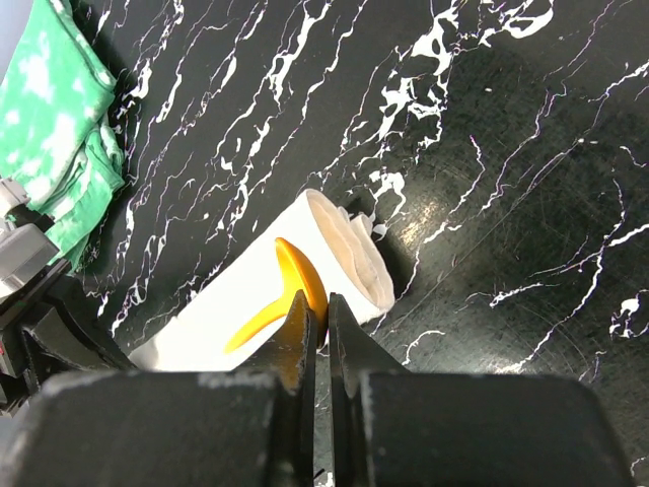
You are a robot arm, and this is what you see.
Input: Which is further into the scene, the surface at (134, 202) or the surface at (200, 36)? Reply in plain English.
Output: Of the surface at (134, 202) and the surface at (200, 36), the one sitting further away is the surface at (134, 202).
Input: The surface at (339, 74) or the surface at (469, 44), which one's closer? Reply in plain English.
Output: In this photo, of the surface at (469, 44) and the surface at (339, 74), the one closer to the camera is the surface at (469, 44).
Input: Find the depth of the surface at (512, 147). Report lengths in cm. Round it. Reply in plain English.
Output: The surface at (512, 147) lies at roughly 21 centimetres from the camera.
Input: Pick the farther one: the surface at (167, 331) or the surface at (557, 72). Reply in plain English.
Output: Out of the surface at (167, 331) and the surface at (557, 72), the one further from the camera is the surface at (167, 331).
